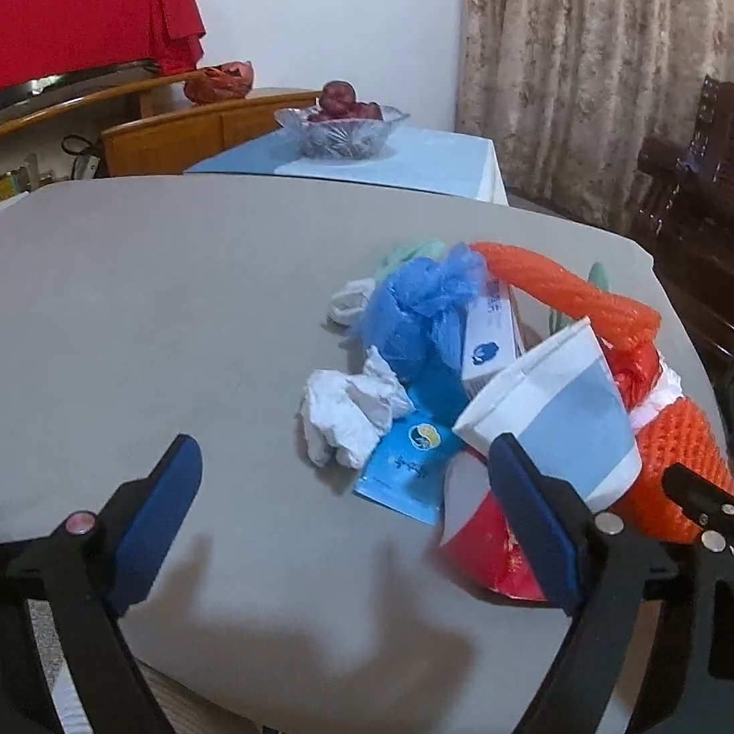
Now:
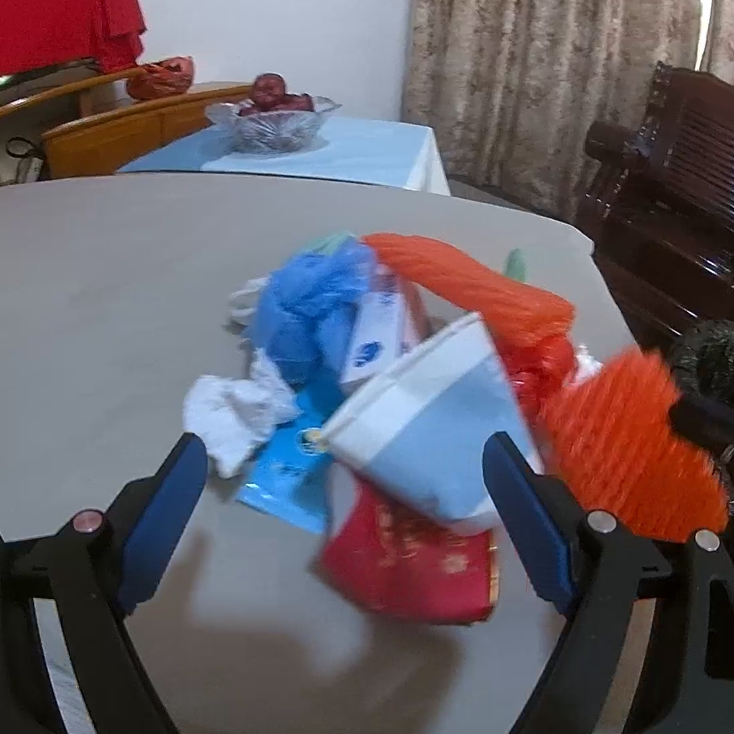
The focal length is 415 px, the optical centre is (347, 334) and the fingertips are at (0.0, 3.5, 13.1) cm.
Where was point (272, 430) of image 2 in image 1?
[390, 424]
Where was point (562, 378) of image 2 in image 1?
[650, 381]
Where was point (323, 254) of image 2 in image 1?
[433, 259]
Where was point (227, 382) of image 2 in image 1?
[347, 377]
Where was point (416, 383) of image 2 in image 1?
[543, 378]
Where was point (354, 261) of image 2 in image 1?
[468, 267]
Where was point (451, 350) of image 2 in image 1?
[570, 350]
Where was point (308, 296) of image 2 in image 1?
[426, 298]
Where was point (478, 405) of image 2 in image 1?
[592, 402]
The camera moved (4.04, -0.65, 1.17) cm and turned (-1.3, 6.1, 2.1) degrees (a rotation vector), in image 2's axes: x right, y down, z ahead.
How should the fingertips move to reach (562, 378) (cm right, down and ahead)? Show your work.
In image 1: (650, 381)
Lens distortion: too large to triangulate
Depth by eye ≈ 19.6 cm
Right of the camera ≈ 11.3 cm
Down from the camera ≈ 2.3 cm
From the fingertips = (right, down, depth) - fingertips = (11.3, 2.3, 19.6) - (0.0, 3.5, 13.1) = (11.3, -1.2, 6.5) cm
Between the fingers? no
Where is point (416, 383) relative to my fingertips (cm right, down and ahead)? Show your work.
In image 1: (543, 378)
Lens distortion: too large to triangulate
Depth by eye ≈ 16.1 cm
Right of the camera = (x - centre x) × depth / focal length = (416 - 347) × 16.1 / 415 = 2.7 cm
Down from the camera = (y - centre y) × depth / focal length = (383 - 334) × 16.1 / 415 = 1.9 cm
From the fingertips = (right, down, depth) - fingertips = (2.7, 1.9, 16.1) - (0.0, 3.5, 13.1) = (2.7, -1.6, 3.0) cm
Between the fingers? no
